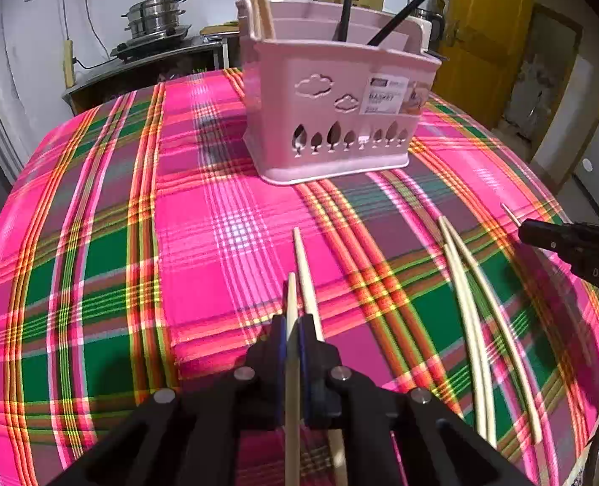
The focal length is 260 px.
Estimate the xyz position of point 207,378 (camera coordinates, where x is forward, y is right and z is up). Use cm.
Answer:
(10.9, -4.5, -6.6)

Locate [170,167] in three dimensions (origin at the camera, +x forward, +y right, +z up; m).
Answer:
(0.204, -0.114, 0.069)

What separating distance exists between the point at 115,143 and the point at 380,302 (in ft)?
1.056

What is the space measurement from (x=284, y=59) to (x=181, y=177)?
0.418 feet

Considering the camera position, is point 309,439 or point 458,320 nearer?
point 309,439

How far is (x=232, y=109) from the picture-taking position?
27.9 centimetres

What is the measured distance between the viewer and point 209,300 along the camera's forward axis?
135mm

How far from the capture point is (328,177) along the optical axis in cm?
20.4

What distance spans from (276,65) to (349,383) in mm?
159

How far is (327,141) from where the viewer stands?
7.29 inches

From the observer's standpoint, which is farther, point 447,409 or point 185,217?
point 185,217

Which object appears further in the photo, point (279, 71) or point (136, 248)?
point (136, 248)

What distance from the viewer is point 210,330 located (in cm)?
12.4

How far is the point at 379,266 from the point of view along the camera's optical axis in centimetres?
15.6

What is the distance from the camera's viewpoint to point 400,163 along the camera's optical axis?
0.224 metres

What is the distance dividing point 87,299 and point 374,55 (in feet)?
0.803

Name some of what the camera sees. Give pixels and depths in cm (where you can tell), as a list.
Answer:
- pink utensil basket [336, 113]: 16.5 cm
- pale chopstick [292, 298]: 13.4 cm
- steel pot [155, 17]
- yellow door [484, 29]

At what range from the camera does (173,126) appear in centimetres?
25.4
